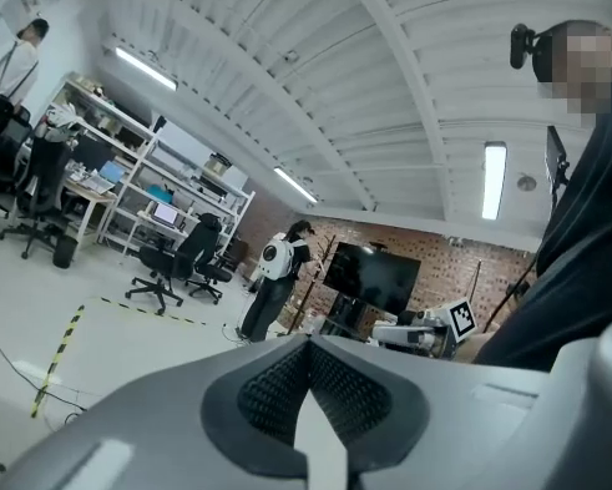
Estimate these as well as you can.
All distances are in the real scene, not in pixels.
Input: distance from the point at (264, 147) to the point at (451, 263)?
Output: Approx. 3864 mm
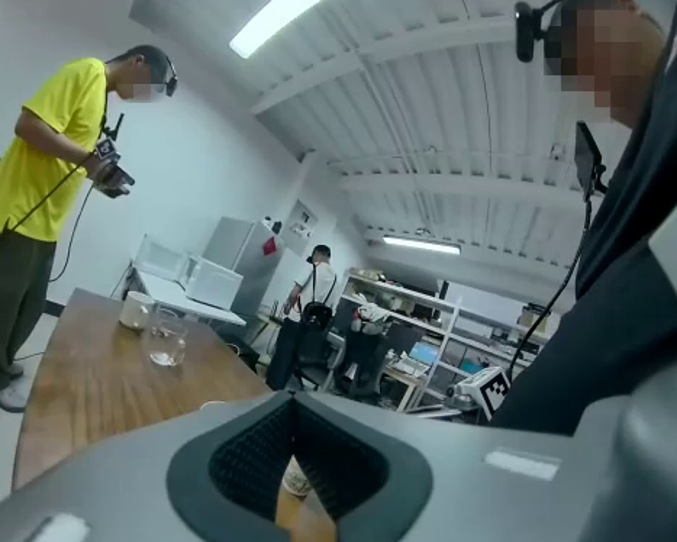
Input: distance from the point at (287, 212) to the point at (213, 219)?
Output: Approx. 866 mm
